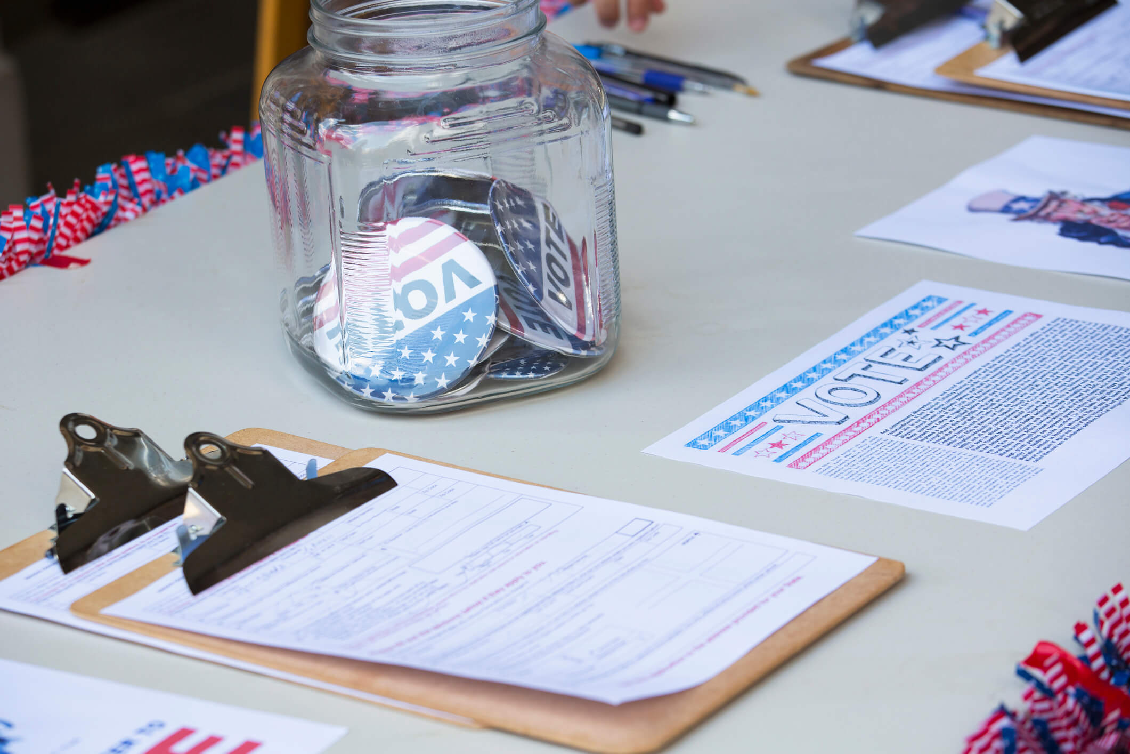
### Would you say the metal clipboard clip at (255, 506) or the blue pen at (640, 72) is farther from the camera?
The blue pen

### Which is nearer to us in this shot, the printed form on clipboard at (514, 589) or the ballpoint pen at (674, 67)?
The printed form on clipboard

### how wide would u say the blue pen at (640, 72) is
Around 0.011 m

